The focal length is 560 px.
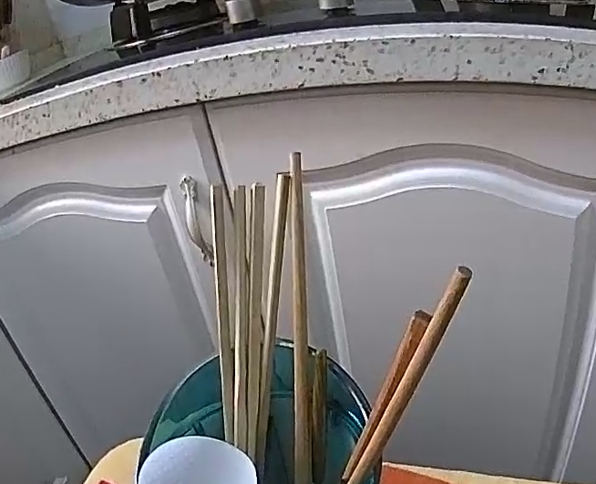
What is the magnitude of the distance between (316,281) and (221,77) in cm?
24.5

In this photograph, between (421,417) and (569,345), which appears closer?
(569,345)

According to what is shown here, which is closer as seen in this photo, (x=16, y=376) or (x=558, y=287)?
(x=558, y=287)

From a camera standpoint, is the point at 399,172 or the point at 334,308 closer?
the point at 399,172

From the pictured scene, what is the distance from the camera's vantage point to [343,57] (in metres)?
0.457

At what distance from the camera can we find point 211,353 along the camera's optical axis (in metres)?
0.718

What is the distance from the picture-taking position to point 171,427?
277 millimetres

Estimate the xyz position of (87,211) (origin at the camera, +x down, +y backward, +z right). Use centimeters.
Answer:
(-4.6, -64.4, -24.7)

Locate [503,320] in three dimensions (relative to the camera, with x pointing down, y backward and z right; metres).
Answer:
(0.074, -0.569, 0.219)

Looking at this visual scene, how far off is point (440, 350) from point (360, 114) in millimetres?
282

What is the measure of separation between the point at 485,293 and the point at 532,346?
0.088 meters

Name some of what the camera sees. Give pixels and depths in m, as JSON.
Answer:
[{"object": "leaning brown chopsticks", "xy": [401, 392], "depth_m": 0.190}]

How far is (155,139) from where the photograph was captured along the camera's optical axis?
0.566m

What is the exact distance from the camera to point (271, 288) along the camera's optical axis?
0.285m

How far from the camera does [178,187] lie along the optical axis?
0.594m

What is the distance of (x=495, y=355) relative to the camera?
595 millimetres

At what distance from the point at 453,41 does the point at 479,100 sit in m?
0.062

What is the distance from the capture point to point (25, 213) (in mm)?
672
